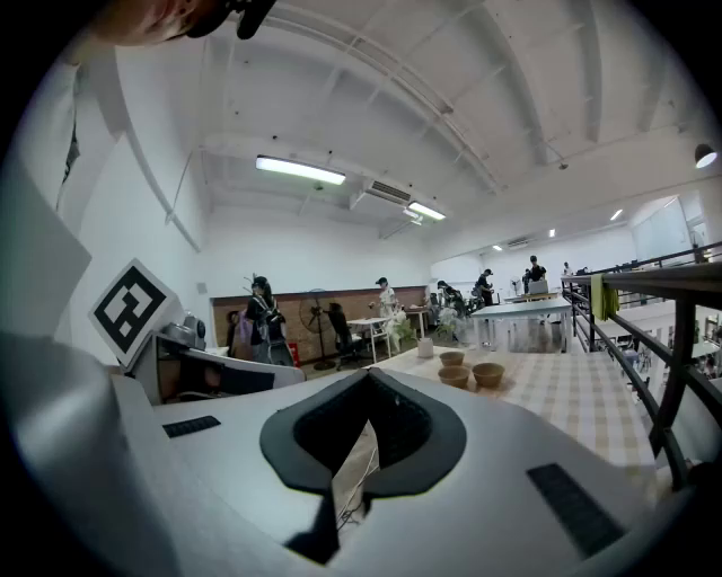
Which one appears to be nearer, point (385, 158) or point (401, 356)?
point (401, 356)

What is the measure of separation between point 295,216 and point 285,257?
0.82 m

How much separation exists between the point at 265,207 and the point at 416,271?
3772mm

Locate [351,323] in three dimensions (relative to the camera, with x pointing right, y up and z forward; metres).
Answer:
(-0.361, -0.598, 3.078)

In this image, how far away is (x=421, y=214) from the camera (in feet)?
10.48

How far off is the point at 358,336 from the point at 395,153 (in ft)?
9.50

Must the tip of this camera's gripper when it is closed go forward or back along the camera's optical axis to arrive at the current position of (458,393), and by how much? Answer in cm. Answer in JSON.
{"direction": "back", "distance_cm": 3.6}

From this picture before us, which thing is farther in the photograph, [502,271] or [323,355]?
[502,271]

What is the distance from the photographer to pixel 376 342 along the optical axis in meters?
3.19

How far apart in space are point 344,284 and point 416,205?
2.02m

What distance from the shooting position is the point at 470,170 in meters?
2.50

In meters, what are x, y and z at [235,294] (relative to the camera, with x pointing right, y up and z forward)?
(-2.131, -0.051, 2.264)

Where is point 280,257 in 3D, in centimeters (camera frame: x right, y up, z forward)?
(-156.7, 58.7, 271.1)

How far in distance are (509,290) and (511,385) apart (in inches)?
191.16

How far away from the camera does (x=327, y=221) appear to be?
3.27m

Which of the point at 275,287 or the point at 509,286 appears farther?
the point at 509,286

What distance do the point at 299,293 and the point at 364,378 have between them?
297.7 centimetres

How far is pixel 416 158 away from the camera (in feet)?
7.38

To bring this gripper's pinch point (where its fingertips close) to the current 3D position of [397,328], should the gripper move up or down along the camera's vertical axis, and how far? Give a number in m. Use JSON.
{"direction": "down", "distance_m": 0.141}

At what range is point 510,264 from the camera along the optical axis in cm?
383.7

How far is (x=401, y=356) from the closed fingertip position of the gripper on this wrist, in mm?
908

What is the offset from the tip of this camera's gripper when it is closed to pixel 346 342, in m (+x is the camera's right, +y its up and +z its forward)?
(-0.349, -0.691, 2.325)

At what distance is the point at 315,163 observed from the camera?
191.7 centimetres

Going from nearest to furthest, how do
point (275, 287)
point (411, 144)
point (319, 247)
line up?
point (411, 144) < point (275, 287) < point (319, 247)

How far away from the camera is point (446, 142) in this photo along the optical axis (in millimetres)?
1942

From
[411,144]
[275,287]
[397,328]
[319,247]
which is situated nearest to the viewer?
[397,328]

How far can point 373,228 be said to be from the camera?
12.871ft
